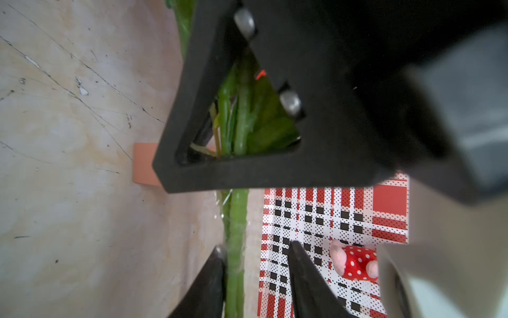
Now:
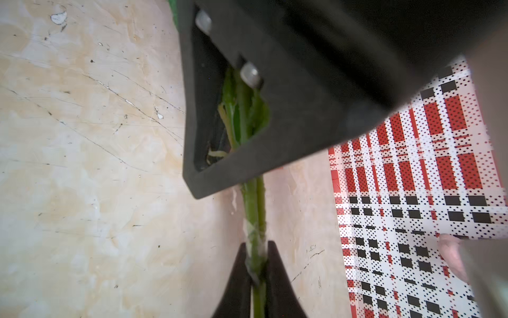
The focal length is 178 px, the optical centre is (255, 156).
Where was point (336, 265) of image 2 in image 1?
[254, 258]
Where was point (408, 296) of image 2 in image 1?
hidden
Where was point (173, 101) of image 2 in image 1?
[106, 76]
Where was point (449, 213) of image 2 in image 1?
[341, 224]
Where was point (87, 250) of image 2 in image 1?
out of view
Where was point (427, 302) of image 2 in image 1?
hidden
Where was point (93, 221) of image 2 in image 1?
out of view
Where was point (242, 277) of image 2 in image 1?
on the gripper
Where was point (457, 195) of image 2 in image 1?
[348, 211]
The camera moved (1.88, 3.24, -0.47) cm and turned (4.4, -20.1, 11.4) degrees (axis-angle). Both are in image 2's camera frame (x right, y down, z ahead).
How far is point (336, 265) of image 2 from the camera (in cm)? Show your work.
Match in image 1: (254, 258)
Lens distortion: small, but non-square pixels can throw off triangulation
Depth by eye ≈ 46.8 cm
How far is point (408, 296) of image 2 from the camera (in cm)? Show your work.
Match in image 1: hidden, so can't triangulate
Depth by eye ≈ 42.2 cm
